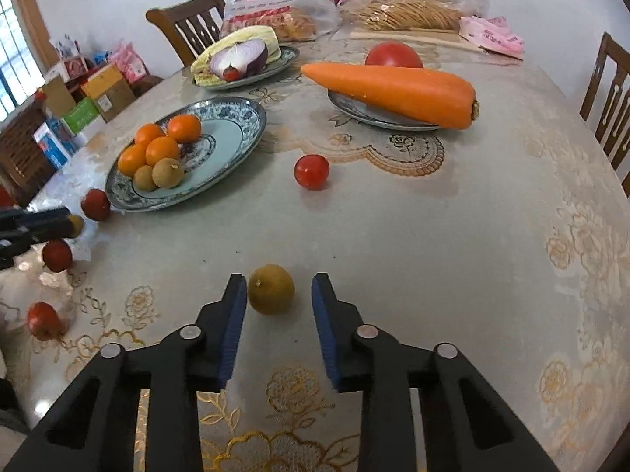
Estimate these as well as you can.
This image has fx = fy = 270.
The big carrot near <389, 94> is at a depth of 186 millimetres.
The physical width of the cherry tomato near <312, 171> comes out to 24 millimetres.
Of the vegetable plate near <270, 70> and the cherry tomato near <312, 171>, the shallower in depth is the cherry tomato.
